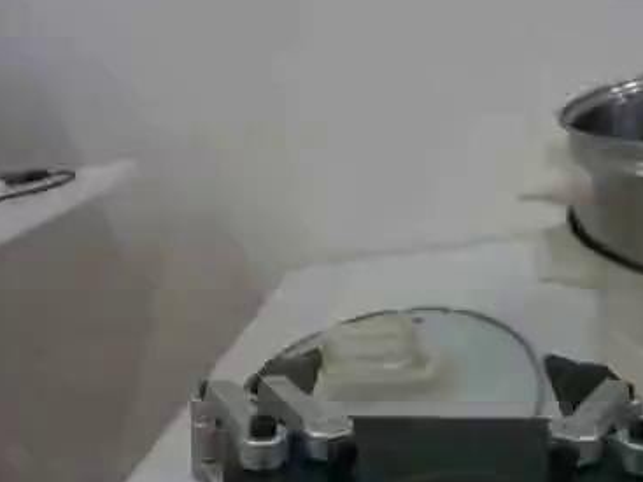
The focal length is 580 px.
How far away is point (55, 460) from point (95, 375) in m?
0.266

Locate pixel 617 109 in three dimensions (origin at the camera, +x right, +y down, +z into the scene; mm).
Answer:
(234, -104, 426)

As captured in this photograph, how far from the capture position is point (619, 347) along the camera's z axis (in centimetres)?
36.0

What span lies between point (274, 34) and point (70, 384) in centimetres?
77.1

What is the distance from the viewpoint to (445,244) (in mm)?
791

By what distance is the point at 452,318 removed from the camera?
60.8cm

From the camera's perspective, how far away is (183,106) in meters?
0.841

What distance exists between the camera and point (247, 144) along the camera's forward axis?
83.2 centimetres

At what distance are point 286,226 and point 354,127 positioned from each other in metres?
0.188

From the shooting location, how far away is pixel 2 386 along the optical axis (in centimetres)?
120.9

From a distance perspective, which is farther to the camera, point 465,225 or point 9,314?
point 9,314

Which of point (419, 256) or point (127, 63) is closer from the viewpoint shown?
point (419, 256)

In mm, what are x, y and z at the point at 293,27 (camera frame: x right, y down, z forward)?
(-34, -274, 744)

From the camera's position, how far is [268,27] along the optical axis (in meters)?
0.754

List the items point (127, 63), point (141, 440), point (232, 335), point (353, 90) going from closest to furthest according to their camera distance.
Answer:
point (353, 90), point (127, 63), point (232, 335), point (141, 440)

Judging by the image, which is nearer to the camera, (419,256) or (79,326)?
(419,256)

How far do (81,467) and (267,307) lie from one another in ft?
2.354

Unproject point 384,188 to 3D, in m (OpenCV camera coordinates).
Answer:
(0.089, -0.073, 0.792)

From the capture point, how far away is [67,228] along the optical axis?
0.997 meters

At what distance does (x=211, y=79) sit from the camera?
810 mm

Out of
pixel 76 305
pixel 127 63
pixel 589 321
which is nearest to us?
pixel 589 321

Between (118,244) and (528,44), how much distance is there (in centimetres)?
69.4

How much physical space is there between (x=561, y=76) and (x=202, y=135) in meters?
0.496
